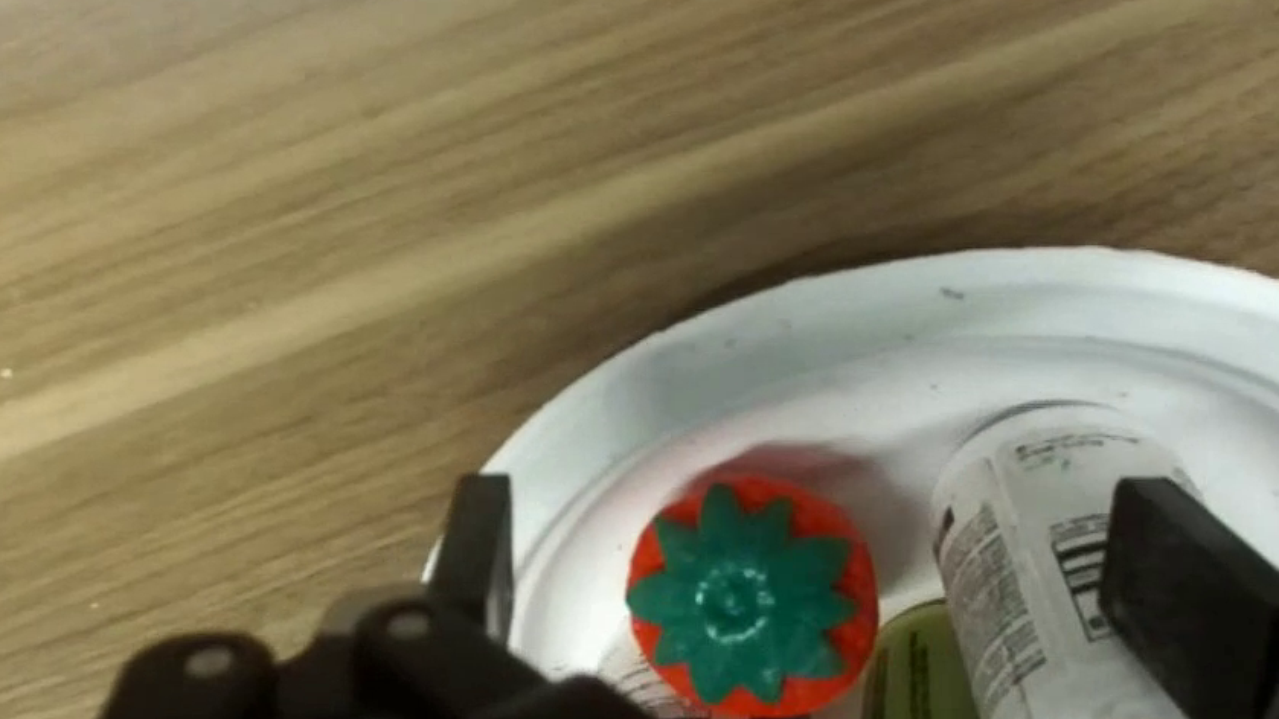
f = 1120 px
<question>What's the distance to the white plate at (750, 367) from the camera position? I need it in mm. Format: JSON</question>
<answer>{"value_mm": 183}</answer>
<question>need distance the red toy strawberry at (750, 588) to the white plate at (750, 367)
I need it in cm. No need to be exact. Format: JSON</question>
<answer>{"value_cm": 5}</answer>
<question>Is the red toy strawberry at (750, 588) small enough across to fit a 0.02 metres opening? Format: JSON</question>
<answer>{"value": false}</answer>
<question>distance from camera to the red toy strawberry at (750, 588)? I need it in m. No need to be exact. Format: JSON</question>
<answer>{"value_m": 0.20}</answer>
